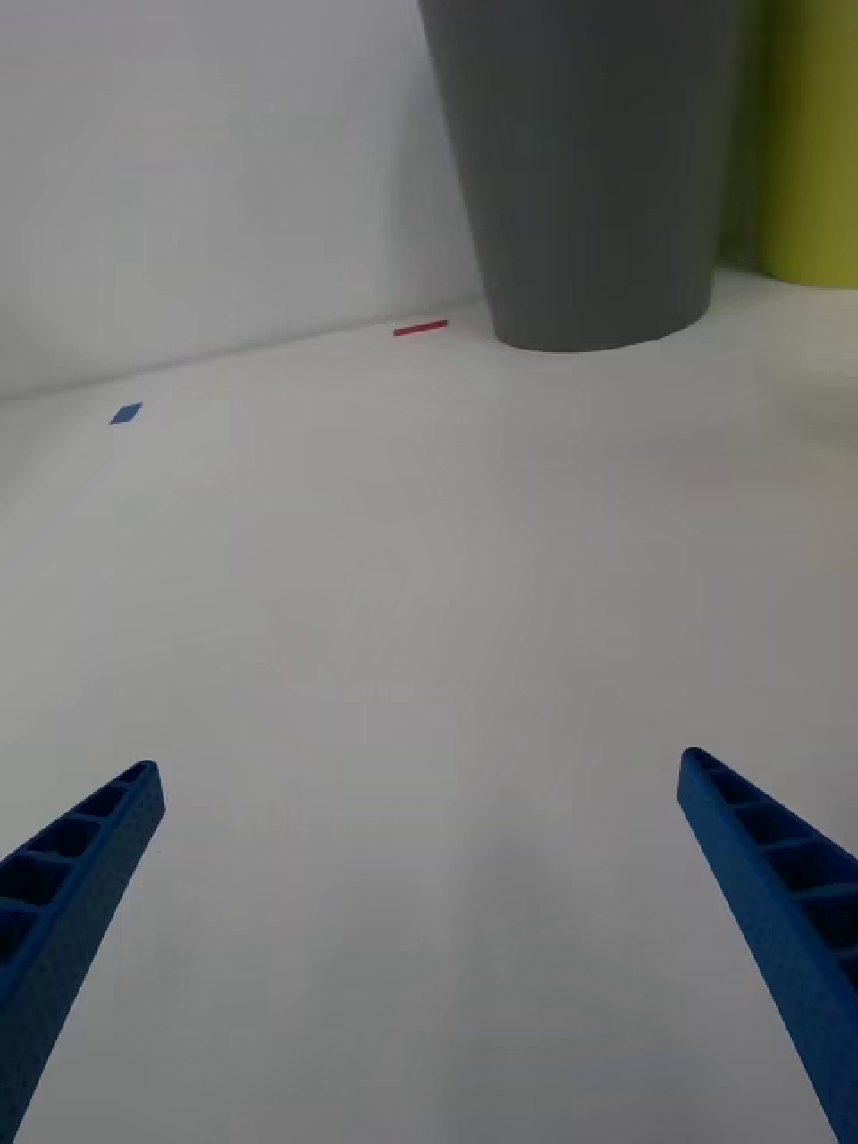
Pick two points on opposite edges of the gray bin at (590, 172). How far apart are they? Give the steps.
Physical size ≈ 16.3 cm
Opposite edges: (460, 176), (723, 176)
Size in pixels = 723 - 460 = 263 px
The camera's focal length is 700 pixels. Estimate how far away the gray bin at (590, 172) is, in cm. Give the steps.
Distance from the camera = focal length · physical size / size in pixels = 700 · 16.3 / 263 = 43.4 cm
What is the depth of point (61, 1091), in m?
0.159
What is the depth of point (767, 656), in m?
0.223
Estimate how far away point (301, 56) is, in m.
0.509
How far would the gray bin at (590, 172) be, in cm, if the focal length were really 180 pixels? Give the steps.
Distance from the camera = focal length · physical size / size in pixels = 180 · 16.3 / 263 = 11.2 cm
